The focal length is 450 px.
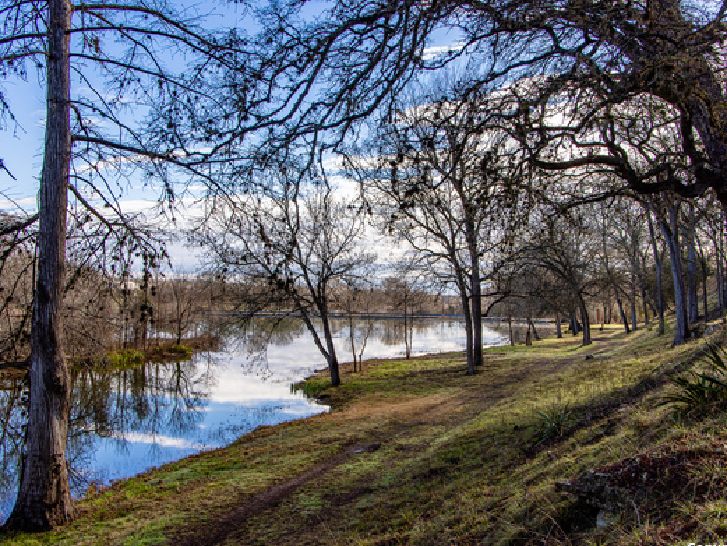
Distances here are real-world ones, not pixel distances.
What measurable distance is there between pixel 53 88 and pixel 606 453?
9031 millimetres

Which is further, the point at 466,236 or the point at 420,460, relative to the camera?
the point at 466,236

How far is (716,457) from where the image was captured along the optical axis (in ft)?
10.7

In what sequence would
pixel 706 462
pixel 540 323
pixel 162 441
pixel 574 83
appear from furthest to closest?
1. pixel 540 323
2. pixel 162 441
3. pixel 574 83
4. pixel 706 462

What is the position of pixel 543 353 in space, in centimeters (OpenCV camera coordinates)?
(969, 437, 2448)

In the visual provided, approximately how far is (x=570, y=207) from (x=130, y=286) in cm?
789

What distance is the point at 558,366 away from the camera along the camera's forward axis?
17.8 metres

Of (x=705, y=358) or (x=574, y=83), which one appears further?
(x=705, y=358)

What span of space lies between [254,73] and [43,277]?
5.18 m

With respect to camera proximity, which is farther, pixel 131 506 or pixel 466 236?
pixel 466 236

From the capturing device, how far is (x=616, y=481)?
11.3 ft

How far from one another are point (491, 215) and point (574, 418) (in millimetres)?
3275

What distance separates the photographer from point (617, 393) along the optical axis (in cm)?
780

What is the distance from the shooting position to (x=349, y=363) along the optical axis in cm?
2776

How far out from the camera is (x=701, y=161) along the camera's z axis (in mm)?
7741

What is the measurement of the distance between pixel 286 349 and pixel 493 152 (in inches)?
1373

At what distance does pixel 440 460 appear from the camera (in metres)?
7.40

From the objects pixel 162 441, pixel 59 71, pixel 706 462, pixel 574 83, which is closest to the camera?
pixel 706 462

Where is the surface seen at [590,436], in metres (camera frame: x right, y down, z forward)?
(2.75, 1.98, 5.51)

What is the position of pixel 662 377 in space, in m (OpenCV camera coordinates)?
(5.04, 1.77, 7.72)

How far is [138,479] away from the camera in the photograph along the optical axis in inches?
388

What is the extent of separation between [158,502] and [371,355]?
2771 cm

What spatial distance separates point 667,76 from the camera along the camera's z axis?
15.1 feet
